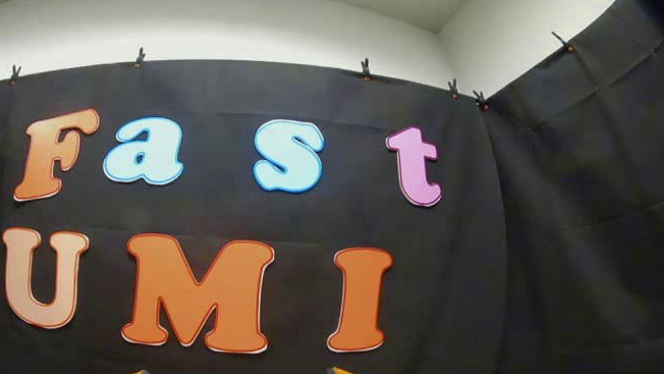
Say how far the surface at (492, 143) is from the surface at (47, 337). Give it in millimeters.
1519
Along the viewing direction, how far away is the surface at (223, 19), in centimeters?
153.8
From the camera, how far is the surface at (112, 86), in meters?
0.811
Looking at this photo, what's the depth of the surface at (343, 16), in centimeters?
186.9
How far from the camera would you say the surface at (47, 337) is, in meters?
0.519
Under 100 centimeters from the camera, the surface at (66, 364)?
Yes.
